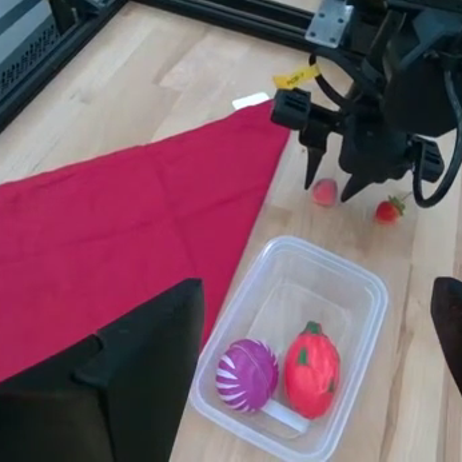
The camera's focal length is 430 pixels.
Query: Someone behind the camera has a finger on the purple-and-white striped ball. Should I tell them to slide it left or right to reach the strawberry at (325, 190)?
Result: right
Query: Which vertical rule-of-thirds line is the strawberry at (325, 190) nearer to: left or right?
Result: right
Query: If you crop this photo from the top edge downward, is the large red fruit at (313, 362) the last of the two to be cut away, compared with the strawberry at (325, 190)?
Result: yes
